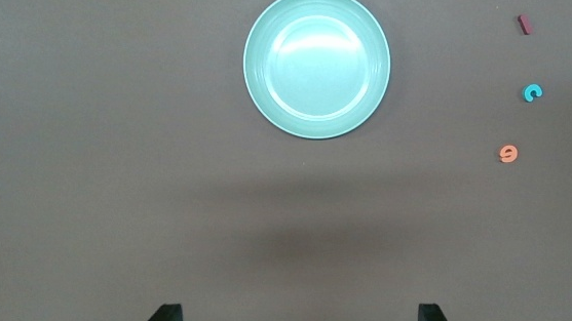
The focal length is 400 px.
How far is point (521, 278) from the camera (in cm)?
61.6
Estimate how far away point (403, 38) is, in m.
0.552
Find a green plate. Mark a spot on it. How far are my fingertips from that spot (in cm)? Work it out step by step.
Where the fingertips would meet: pixel (301, 312), depth: about 16.4 cm
Green plate: pixel (315, 64), depth: about 54.9 cm
Ahead = object depth - fingertip depth = 54.9 - 16.4 = 38.5 cm
Right of the fingertips: about -0.5 cm
Down from the fingertips: about -19.8 cm
Distance = sqrt(ahead^2 + right^2 + down^2) = sqrt(38.5^2 + (-0.5)^2 + (-19.8)^2) = 43.3 cm
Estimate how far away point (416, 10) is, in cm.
54.6
